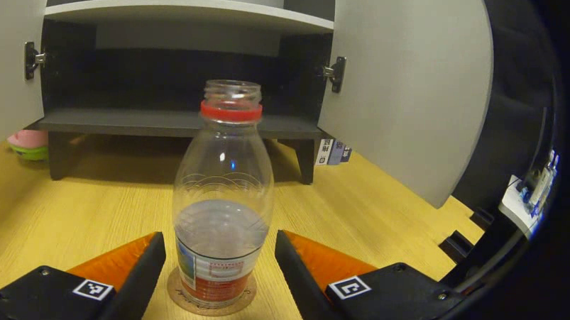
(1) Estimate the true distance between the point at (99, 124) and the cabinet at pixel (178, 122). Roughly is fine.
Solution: About 0.12 m.
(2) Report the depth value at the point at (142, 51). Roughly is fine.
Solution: About 0.37 m.
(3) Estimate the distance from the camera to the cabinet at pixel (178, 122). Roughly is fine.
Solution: About 0.29 m.
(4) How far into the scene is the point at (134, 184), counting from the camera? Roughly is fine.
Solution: About 0.31 m.
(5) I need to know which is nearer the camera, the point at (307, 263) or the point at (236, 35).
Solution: The point at (307, 263).
